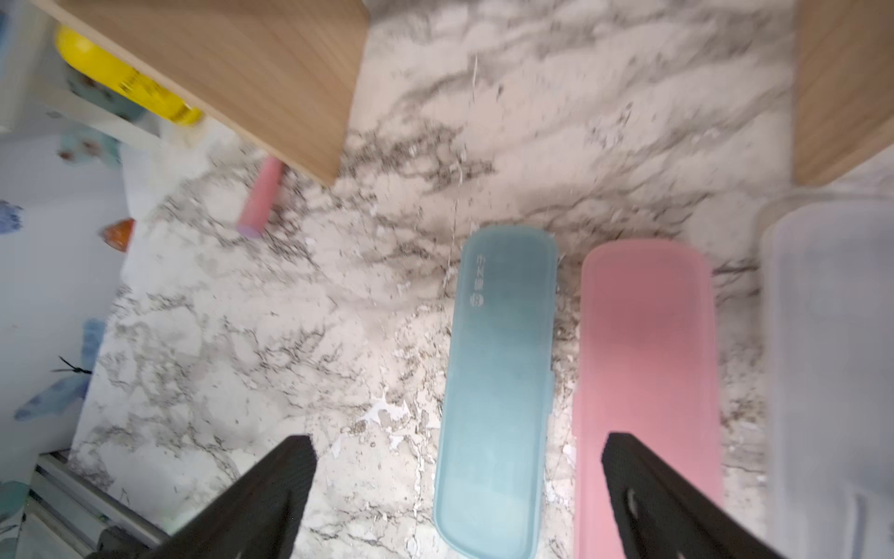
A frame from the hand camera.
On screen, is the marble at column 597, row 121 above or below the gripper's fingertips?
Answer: above
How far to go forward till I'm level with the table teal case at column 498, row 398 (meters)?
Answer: 0.102 meters
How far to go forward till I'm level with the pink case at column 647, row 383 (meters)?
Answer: 0.086 meters
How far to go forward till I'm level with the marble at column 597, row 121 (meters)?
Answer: 0.213 meters
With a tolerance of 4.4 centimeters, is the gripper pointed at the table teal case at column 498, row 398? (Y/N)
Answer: N
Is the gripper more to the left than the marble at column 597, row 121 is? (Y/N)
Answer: Y
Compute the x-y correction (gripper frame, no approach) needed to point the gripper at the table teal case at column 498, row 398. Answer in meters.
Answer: right: 0.029 meters; down: 0.084 meters
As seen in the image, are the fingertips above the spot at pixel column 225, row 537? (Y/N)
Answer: Y
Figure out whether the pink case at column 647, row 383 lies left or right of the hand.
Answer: right
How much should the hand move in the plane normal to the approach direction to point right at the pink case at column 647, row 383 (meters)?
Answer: right: 0.118 meters; down: 0.054 meters
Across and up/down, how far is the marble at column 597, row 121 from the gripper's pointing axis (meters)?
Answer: right: 0.111 meters; up: 0.080 meters
